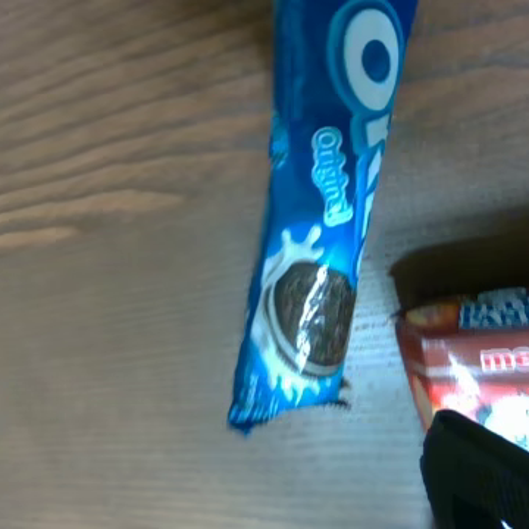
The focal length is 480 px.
Suppose I mirror this picture across its horizontal axis. Would the Hello Panda box seen at (x=522, y=353) then appear on the right or left? Answer: Right.
Which sideways direction, right or left, would bring the gripper nearer to the blue Oreo packet seen at (x=338, y=36) as the camera sees it? Answer: Right.
